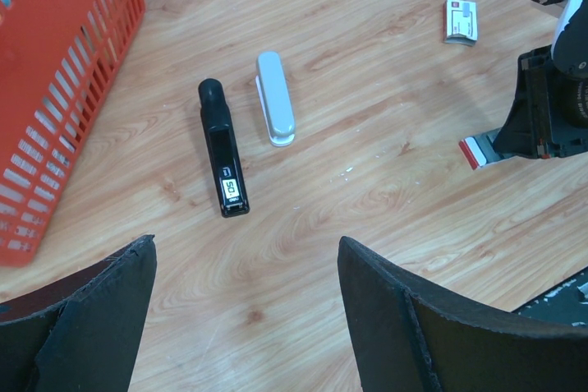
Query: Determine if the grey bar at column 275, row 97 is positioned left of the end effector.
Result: nope
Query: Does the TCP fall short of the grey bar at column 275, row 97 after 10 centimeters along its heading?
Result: yep
